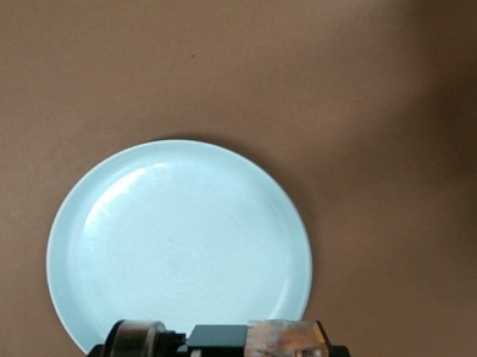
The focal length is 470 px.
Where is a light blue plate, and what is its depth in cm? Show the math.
Position in the image: (176, 233)
Edge pixels: (47, 258), (300, 219)
Apparent span = sqrt((300 - 47)**2 + (258 - 219)**2) = 256 px
Actual span ~ 18.0 cm
Depth = focal length * actual span / apparent span = 470 * 18.0 / 256 = 33.0 cm
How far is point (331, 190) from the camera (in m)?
0.346
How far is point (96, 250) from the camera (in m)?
0.342
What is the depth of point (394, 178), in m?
0.346
